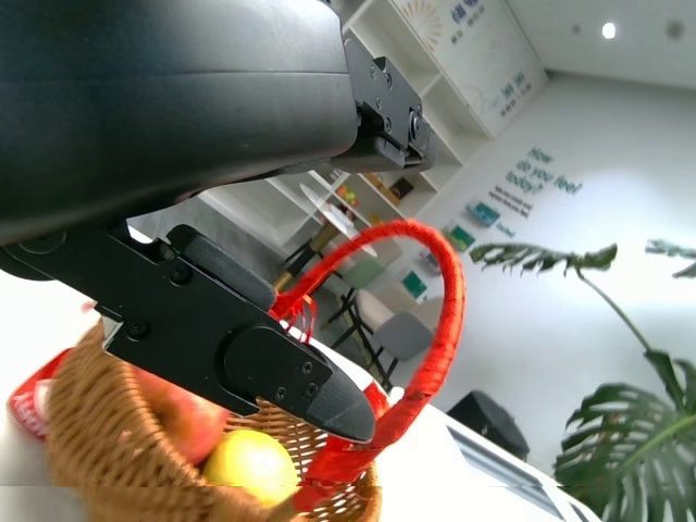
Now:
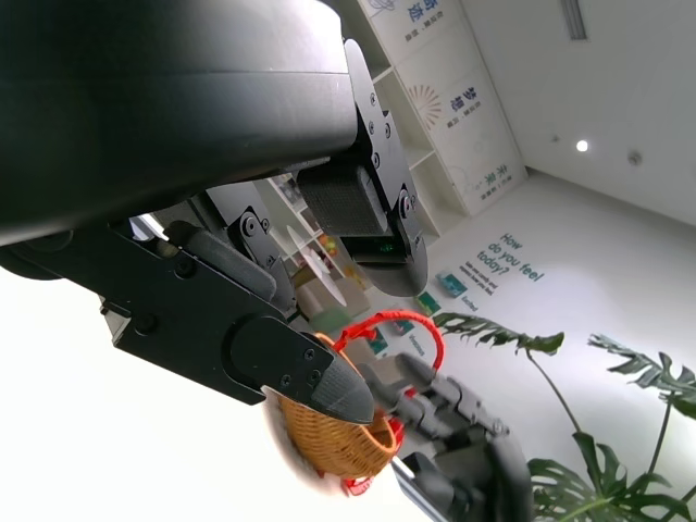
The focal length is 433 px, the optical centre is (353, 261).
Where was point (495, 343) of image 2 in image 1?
[542, 268]
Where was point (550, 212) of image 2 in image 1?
[580, 115]
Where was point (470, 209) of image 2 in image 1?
[490, 129]
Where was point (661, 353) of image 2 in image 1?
out of view
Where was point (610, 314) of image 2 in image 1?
[663, 214]
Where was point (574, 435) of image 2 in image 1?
[645, 355]
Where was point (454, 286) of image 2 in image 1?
[485, 215]
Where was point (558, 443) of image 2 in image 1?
[622, 359]
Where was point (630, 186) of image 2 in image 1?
[671, 66]
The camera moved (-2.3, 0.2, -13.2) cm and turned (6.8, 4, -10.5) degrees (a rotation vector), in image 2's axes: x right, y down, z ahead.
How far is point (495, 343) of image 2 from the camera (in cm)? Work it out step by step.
Match in image 1: (542, 268)
Lens distortion: small
Without the rotation = (542, 268) rotated by (-6.8, -4, 10.5) degrees = (500, 350)
Disparity in y = 350 − 343 = 7 px, too small to triangulate
Estimated depth ≈ 191.4 cm
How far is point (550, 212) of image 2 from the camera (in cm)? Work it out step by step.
Match in image 1: (580, 115)
Lens distortion: small
Without the rotation = (580, 115) rotated by (-6.8, -4, 10.5) degrees = (554, 212)
Disparity in x = 554 − 550 = 4 px, too small to triangulate
Estimated depth ≈ 357.7 cm
